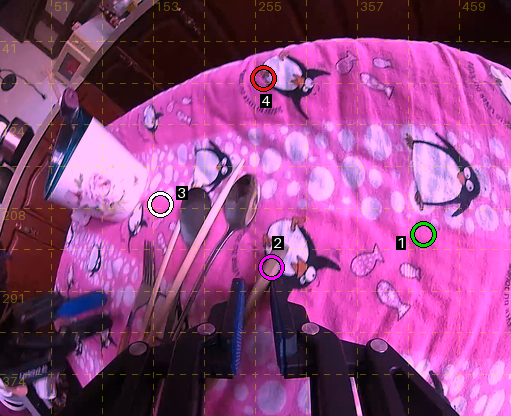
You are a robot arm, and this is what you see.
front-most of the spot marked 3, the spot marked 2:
The spot marked 2.
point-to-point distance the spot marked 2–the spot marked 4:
0.149 m.
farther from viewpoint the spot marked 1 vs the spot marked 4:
The spot marked 4.
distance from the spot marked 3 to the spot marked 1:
0.235 m.
